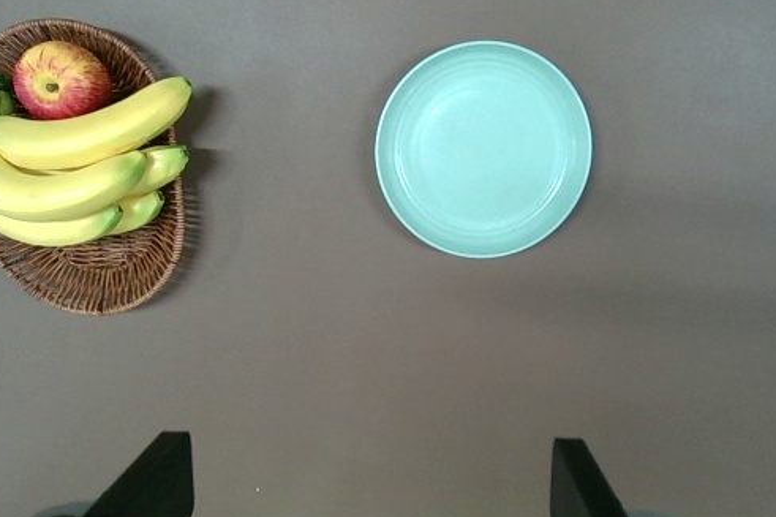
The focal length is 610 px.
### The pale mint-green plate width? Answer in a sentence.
Edge to edge, the pale mint-green plate spans 20.2cm.

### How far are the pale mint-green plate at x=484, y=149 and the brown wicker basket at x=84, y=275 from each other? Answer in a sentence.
Measured in 3D, the distance from the pale mint-green plate to the brown wicker basket is 42.4cm.

